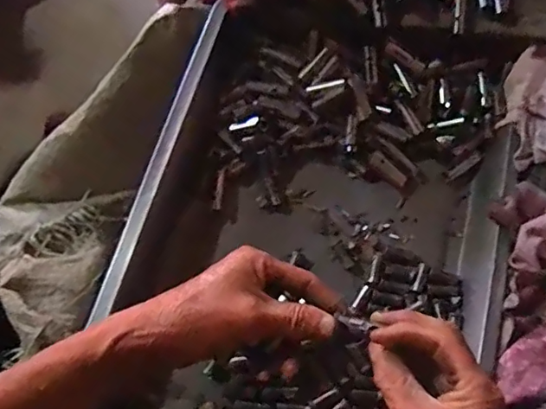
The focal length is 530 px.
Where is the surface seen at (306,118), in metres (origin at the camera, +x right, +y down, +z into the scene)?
(0.032, -0.075, 0.472)

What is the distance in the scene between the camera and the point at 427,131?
18.09 inches

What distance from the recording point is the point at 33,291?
42.8cm

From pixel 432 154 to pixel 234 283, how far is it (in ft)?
0.763

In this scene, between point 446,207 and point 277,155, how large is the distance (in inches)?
6.06

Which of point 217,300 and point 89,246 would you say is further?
point 89,246

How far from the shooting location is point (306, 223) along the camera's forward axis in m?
0.452

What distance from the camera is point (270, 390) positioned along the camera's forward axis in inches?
15.34

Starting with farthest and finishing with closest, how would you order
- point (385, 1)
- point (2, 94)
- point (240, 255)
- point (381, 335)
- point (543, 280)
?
point (2, 94) > point (385, 1) > point (543, 280) > point (240, 255) > point (381, 335)

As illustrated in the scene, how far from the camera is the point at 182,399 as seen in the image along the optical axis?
39.6 cm

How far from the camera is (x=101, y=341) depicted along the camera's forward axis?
12.02 inches

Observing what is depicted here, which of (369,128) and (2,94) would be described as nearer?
(369,128)

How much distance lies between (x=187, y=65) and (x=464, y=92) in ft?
0.769

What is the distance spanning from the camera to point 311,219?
0.453 m

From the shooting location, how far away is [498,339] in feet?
1.188

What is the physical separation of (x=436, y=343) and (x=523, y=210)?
0.504 ft

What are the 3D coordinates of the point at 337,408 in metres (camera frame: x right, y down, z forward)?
(0.049, 0.152, 0.381)

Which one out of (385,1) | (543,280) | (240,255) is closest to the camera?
(240,255)

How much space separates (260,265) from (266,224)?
0.121 meters

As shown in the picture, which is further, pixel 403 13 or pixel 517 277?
pixel 403 13

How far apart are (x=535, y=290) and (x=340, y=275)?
6.05 inches

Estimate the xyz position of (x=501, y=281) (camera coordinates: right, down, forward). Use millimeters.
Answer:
(174, 58, 378)

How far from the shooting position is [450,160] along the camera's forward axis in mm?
456
